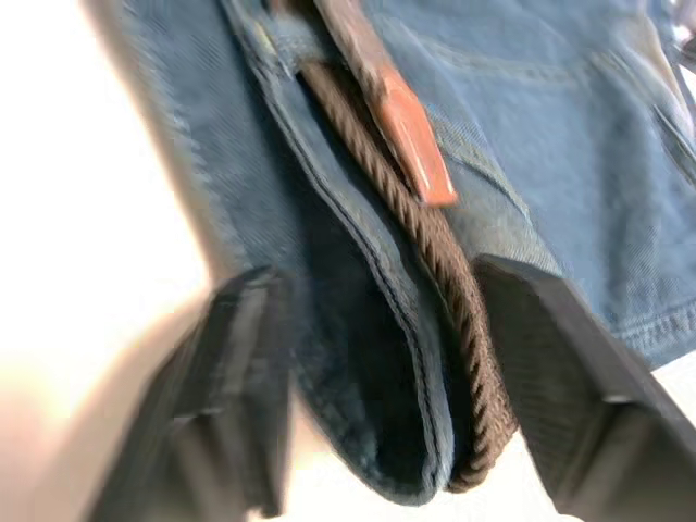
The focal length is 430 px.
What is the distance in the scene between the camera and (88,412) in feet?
0.299

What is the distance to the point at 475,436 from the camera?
0.089 meters

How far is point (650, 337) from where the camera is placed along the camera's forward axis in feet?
0.534

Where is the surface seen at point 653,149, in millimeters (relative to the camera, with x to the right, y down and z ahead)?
(136, -48, 190)

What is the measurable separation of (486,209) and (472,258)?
0.027 m

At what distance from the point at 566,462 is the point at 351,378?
0.157 feet

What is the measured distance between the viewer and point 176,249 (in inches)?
4.41

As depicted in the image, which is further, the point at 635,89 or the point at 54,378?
the point at 635,89

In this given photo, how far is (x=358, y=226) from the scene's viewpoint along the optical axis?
0.093m

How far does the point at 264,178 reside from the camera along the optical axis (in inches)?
4.03

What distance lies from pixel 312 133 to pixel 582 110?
13.9cm

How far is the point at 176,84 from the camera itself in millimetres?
115

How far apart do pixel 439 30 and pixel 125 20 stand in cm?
10.5

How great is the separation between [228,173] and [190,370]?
57mm

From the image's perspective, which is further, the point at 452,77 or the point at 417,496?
the point at 452,77

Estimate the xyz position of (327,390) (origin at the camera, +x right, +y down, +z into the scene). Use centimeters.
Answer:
(-0.5, 3.1, 9.9)

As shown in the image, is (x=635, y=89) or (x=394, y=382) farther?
(x=635, y=89)

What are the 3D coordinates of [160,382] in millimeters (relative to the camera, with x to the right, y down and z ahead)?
(-27, 18, 61)

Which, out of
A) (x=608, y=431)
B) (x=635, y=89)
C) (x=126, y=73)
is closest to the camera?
(x=608, y=431)

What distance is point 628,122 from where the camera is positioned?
192mm

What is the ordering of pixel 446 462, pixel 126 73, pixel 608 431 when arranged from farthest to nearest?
1. pixel 126 73
2. pixel 446 462
3. pixel 608 431

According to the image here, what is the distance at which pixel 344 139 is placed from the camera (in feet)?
0.326

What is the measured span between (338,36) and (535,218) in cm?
9.3
